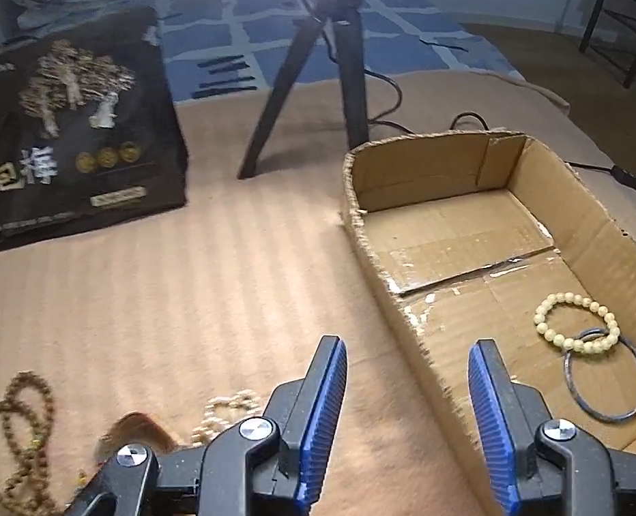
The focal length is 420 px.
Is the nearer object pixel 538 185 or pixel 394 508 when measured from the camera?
pixel 394 508

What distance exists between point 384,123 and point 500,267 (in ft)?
0.659

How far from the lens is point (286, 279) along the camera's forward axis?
292 millimetres

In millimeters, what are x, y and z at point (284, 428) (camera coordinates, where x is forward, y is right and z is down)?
(82, -8, 35)

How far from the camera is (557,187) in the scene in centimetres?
29.0

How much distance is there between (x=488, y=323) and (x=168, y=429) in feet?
0.705

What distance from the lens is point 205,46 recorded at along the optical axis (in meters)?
0.572

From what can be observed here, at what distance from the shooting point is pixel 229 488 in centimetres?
6.4

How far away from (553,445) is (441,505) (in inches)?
6.48

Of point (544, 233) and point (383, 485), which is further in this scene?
point (544, 233)

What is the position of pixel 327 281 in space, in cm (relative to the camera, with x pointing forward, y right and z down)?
(29.1, 0.7, 1.6)

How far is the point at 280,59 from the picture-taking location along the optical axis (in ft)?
1.746

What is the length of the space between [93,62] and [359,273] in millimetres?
248

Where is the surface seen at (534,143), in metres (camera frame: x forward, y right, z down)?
(0.302, 0.174, -0.095)

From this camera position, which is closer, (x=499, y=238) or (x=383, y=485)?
(x=383, y=485)

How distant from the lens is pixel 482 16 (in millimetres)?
1547

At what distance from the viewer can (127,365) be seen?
0.248 metres

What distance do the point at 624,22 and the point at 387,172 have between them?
1.756 meters

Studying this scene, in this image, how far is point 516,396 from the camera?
0.080 meters

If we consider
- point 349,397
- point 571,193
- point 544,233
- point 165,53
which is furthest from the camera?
point 165,53

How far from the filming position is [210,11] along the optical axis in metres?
0.678

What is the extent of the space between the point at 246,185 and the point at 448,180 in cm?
16.9

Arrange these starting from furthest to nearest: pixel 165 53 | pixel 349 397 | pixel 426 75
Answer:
pixel 165 53 > pixel 426 75 > pixel 349 397
